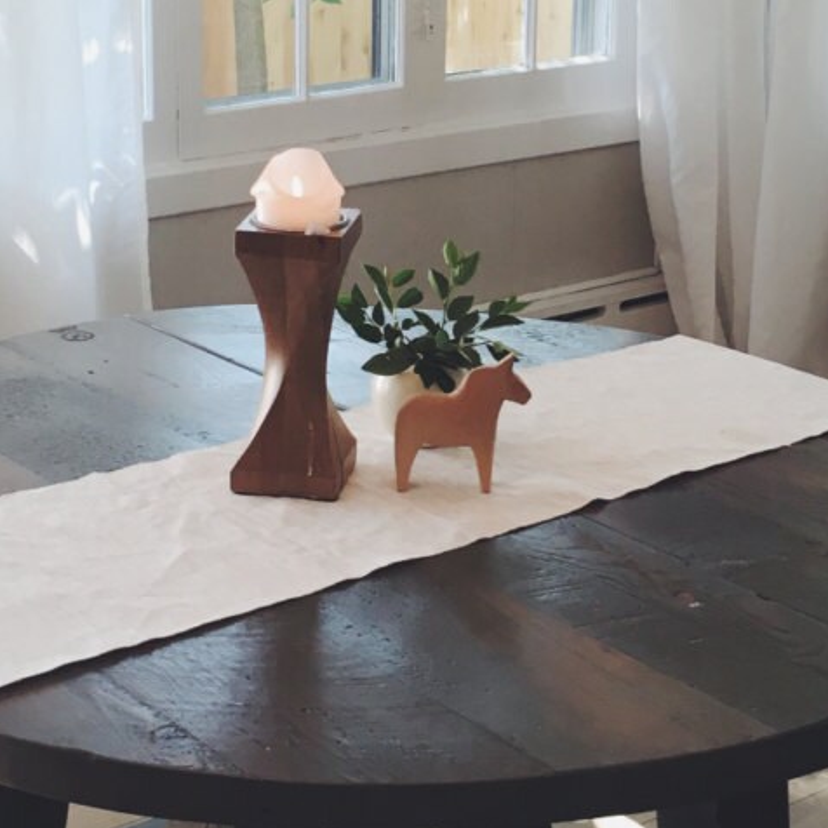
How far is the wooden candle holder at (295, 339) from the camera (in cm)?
211.3
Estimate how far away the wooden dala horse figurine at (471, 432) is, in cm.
217.0
